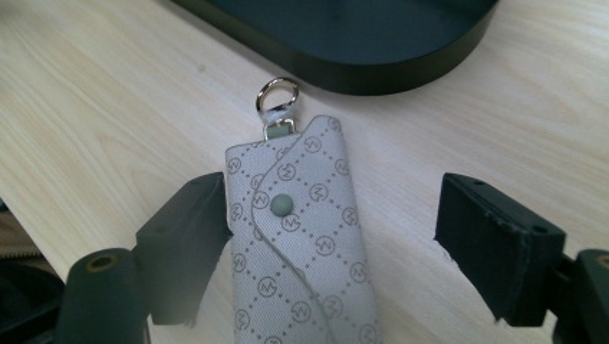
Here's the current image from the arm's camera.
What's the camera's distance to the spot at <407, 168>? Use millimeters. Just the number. 166
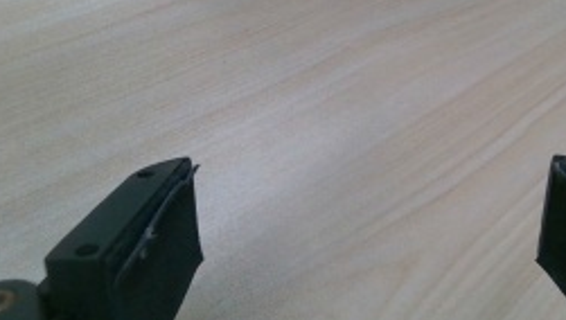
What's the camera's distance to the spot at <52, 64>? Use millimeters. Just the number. 157
